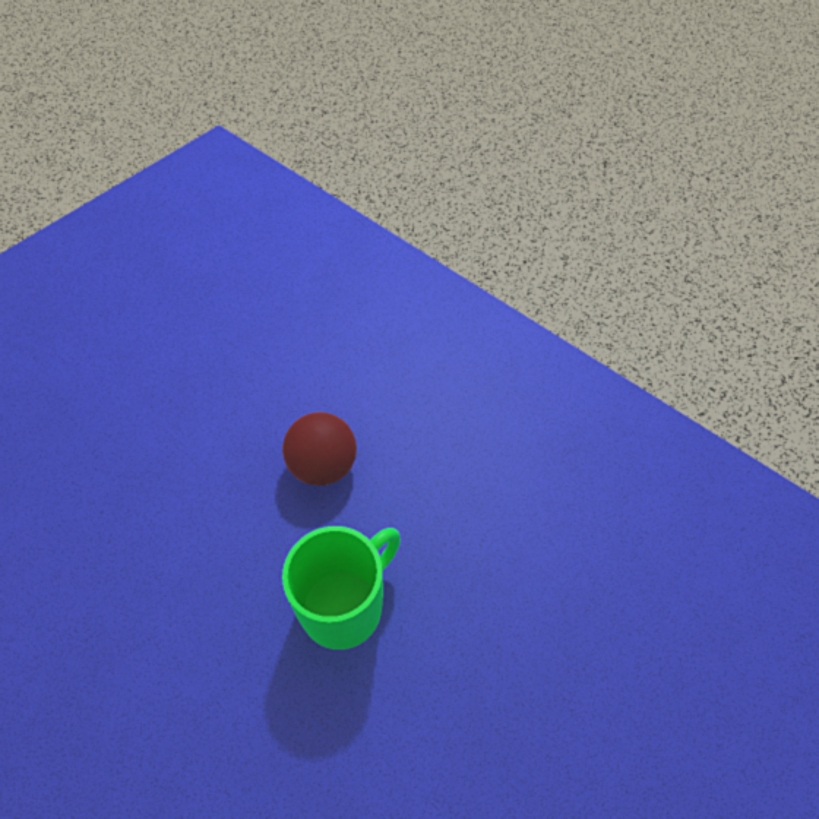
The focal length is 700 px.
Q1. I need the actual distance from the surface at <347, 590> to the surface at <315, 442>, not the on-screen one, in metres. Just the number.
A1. 0.127

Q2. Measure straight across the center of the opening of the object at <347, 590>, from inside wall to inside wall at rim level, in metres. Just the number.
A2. 0.065

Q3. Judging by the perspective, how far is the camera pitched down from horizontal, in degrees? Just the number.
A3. 57

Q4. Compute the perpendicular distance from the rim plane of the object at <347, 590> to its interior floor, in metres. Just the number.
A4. 0.081

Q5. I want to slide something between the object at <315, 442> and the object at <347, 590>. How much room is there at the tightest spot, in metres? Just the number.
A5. 0.067

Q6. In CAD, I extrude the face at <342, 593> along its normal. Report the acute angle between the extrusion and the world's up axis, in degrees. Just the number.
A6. 0

